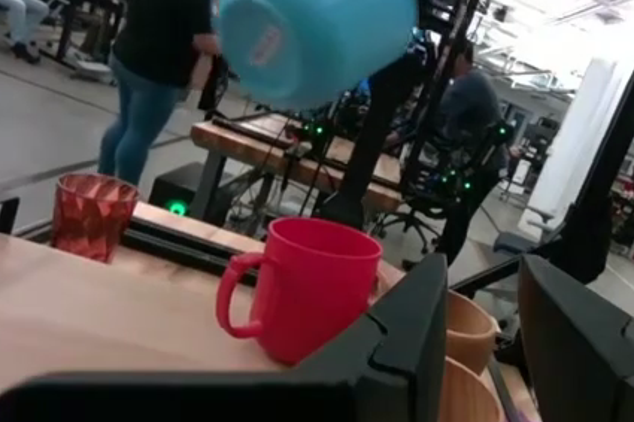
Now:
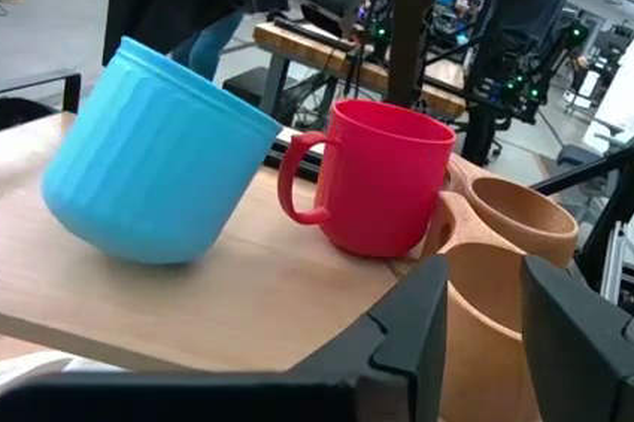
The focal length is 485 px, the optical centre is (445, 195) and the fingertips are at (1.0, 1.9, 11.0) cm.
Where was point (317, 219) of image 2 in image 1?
[253, 333]
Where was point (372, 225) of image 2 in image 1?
[306, 337]
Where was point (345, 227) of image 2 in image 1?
[280, 340]
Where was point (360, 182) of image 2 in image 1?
[295, 299]
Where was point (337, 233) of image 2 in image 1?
[272, 345]
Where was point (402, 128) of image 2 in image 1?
[336, 246]
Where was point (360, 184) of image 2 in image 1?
[295, 300]
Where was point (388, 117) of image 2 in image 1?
[324, 234]
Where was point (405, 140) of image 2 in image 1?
[338, 258]
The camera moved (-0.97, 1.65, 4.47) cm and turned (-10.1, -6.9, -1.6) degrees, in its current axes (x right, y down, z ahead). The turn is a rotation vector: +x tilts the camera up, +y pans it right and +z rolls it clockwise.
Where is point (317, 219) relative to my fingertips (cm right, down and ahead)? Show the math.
Match in image 1: (253, 333)
Lens distortion: small, but the point shifts too little to triangulate reliably
Depth by eye: about 31.1 cm
Right of the camera = (x - centre x) * depth / focal length = (317 - 445) * 31.1 / 485 = -8.2 cm
Down from the camera = (y - centre y) * depth / focal length = (219 - 195) * 31.1 / 485 = 1.5 cm
From the fingertips = (right, down, depth) - fingertips = (-8.2, 1.5, 31.1) - (1.0, 1.9, 11.0) = (-9.2, -0.4, 20.1) cm
Is that point where the fingertips would close? no
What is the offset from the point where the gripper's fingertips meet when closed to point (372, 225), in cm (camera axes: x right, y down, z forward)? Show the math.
Match in image 1: (306, 337)
Lens distortion: small, but the point shifts too little to triangulate reliably
Depth by eye: about 31.7 cm
Right of the camera = (x - centre x) * depth / focal length = (372 - 445) * 31.7 / 485 = -4.8 cm
Down from the camera = (y - centre y) * depth / focal length = (225 - 195) * 31.7 / 485 = 2.0 cm
From the fingertips = (right, down, depth) - fingertips = (-4.8, 2.0, 31.7) - (1.0, 1.9, 11.0) = (-5.8, 0.1, 20.7) cm
Is that point where the fingertips would close? no
